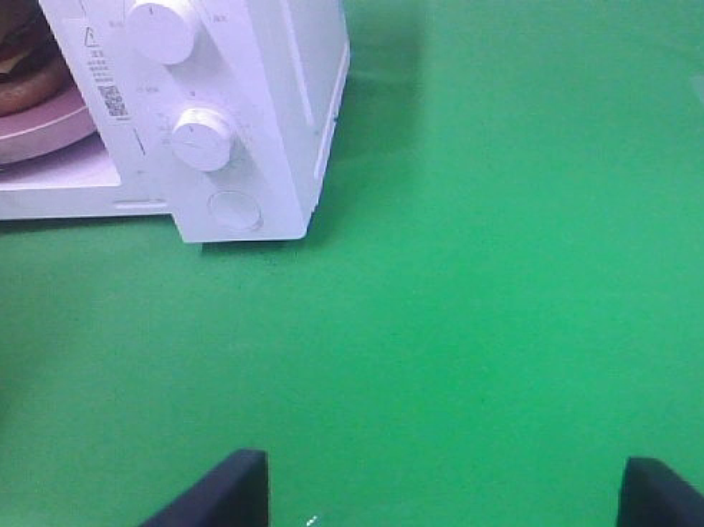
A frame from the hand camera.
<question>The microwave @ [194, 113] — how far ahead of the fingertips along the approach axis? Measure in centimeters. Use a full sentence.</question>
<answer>Along the tool axis, the microwave @ [194, 113] sits beyond the tool tip by 35.9 centimeters.</answer>
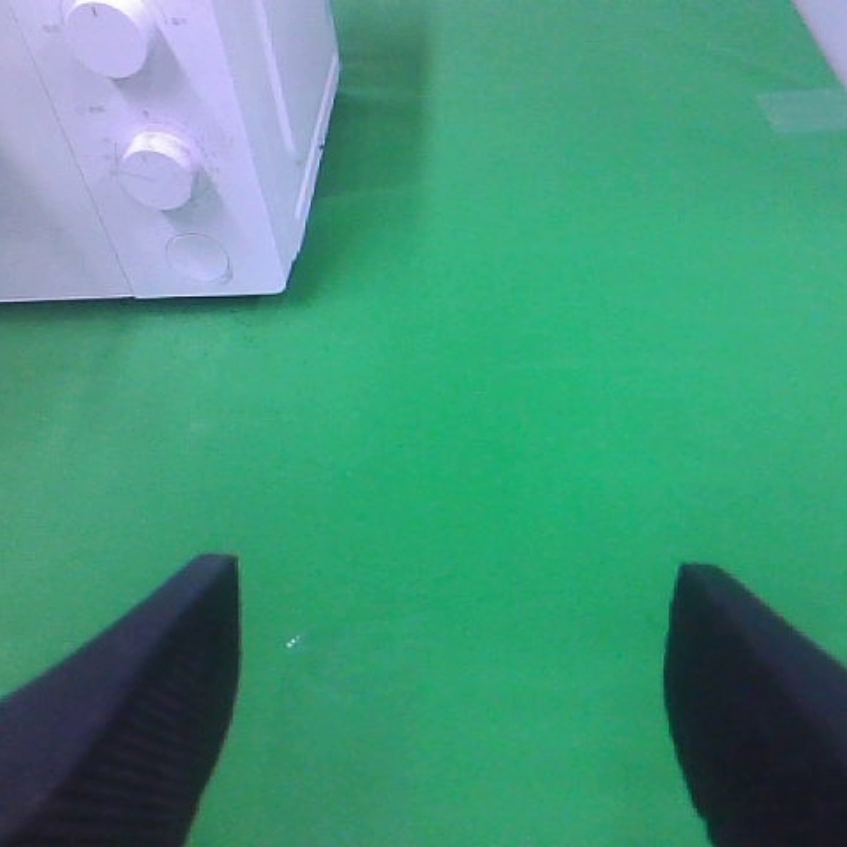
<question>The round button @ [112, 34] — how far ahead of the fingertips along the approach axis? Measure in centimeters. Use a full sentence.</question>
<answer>Along the tool axis, the round button @ [112, 34] sits beyond the tool tip by 32.5 centimeters.</answer>
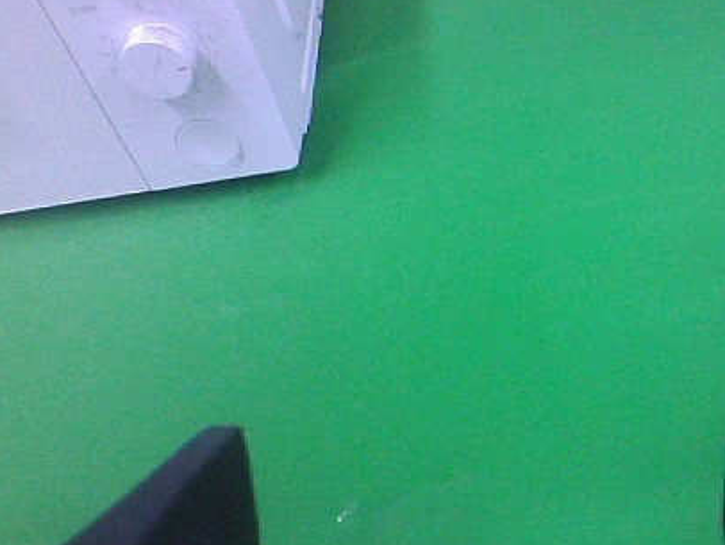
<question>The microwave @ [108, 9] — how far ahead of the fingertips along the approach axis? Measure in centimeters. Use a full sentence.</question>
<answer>Along the tool axis, the microwave @ [108, 9] sits beyond the tool tip by 35.4 centimeters.</answer>
